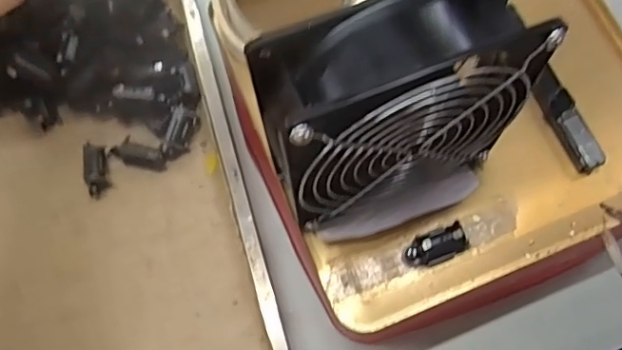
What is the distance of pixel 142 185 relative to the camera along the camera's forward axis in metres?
0.38

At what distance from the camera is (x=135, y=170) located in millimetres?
384

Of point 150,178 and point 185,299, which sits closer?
point 185,299

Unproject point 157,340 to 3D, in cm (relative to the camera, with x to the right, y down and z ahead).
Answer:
(-9.7, 10.6, 34.0)

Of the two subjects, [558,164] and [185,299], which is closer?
[558,164]

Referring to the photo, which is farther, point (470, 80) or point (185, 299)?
point (185, 299)

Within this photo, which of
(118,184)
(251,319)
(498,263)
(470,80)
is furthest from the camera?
(118,184)

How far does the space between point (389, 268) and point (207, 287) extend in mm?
129

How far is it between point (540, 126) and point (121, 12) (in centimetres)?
29.9

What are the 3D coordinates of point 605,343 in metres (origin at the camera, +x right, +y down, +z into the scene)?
(0.174, 0.099, 0.290)

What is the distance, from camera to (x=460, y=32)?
223mm

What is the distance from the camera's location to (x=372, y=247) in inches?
11.50

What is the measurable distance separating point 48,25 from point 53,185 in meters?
0.11

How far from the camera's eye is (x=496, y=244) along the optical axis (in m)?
0.29

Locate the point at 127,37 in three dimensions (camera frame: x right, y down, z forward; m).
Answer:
(-0.126, -0.094, 0.400)

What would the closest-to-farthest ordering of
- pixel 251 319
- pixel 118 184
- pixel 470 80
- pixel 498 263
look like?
pixel 470 80 < pixel 498 263 < pixel 251 319 < pixel 118 184

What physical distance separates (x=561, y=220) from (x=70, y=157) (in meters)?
0.33

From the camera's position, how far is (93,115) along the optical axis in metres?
0.40

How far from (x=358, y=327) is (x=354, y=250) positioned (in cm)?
4.3

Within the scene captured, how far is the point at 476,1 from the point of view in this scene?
0.730 feet

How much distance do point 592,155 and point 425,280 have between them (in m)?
0.12

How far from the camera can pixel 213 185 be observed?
378 mm

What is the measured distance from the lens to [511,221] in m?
0.29
